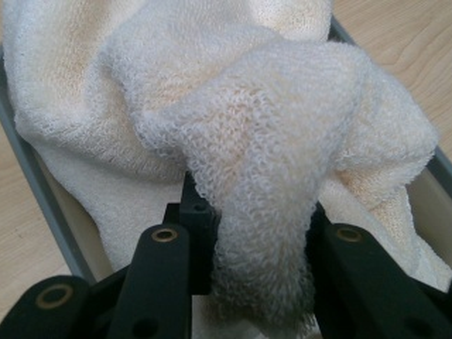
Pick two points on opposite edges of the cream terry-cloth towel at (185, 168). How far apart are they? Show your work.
Real size ≈ 16.0 cm
Opposite edges: (50, 168), (421, 168)
Apparent size = 421 - 50 = 371 px
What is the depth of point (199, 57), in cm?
9.8
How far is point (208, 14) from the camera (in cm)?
11.9
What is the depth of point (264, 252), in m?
0.076
